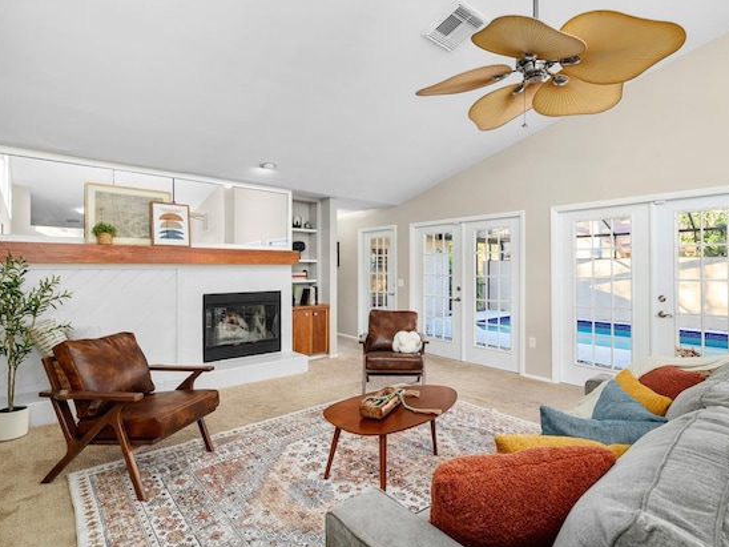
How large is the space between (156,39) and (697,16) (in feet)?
12.5

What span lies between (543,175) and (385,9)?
104 inches

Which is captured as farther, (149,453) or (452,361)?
(452,361)

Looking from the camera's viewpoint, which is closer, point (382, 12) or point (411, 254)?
point (382, 12)

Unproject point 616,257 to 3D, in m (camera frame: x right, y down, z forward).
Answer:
(2.48, -0.16, 3.89)

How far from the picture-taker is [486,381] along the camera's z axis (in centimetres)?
433

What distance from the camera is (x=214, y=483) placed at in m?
2.30

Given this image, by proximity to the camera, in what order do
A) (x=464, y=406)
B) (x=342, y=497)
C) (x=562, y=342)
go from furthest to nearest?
1. (x=562, y=342)
2. (x=464, y=406)
3. (x=342, y=497)

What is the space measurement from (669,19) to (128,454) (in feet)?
15.0

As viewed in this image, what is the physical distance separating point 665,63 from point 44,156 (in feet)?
18.0

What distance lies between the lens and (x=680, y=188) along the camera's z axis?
3.41m

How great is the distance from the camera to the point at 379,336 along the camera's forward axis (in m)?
4.22

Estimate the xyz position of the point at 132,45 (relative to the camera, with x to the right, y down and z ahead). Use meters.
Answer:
(-1.45, -1.42, 2.56)

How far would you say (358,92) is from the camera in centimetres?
332

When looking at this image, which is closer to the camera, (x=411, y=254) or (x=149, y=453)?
(x=149, y=453)

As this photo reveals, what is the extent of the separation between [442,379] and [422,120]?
2.73 m

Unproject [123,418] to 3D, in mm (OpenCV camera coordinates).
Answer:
(-1316, 792, 2249)

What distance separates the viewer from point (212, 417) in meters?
3.36

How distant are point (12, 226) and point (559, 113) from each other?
429 centimetres

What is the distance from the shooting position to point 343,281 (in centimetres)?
729

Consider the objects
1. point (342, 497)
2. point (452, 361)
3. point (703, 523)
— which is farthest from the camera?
point (452, 361)

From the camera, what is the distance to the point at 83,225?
380cm

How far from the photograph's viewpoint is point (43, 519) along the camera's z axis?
79.7 inches
